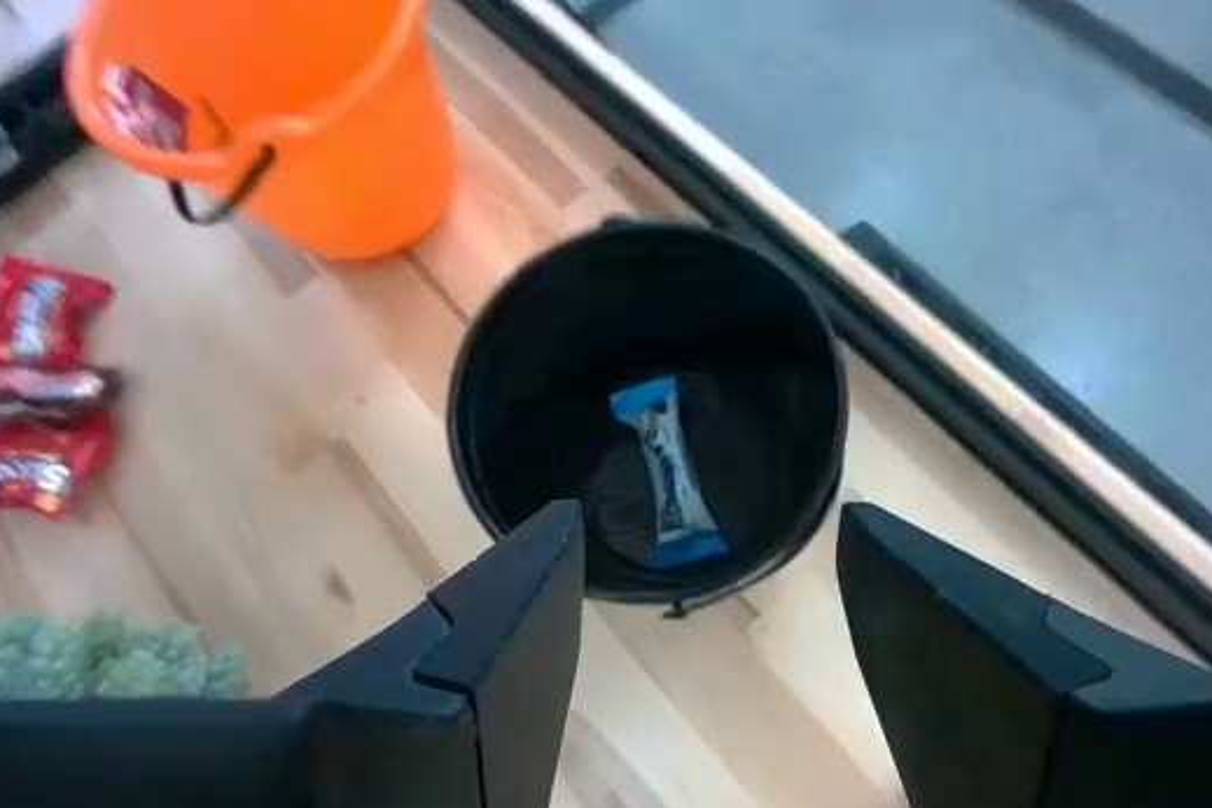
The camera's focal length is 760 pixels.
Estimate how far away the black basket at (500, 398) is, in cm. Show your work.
Actual size ≈ 15.0 cm
Edges: (485, 307), (824, 517)
Size in the image = √((824 − 485)² + (517 − 307)²) = 399 px
Distance = focal length × actual size ÷ size in the image = 760 × 15.0 ÷ 399 = 28.6 cm
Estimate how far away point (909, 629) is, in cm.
8.5
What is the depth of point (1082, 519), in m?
0.34
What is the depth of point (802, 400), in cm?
32.8
